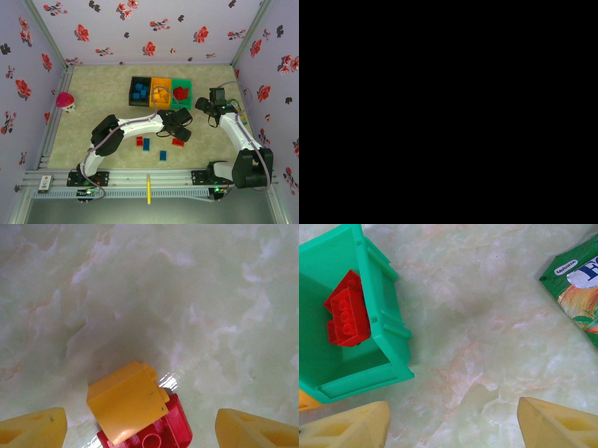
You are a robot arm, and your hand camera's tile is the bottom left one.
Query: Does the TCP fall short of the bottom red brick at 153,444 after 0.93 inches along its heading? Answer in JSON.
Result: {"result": false}
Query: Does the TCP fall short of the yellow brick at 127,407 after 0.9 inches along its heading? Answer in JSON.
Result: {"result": false}
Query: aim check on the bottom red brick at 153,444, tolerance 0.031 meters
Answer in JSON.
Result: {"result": false}
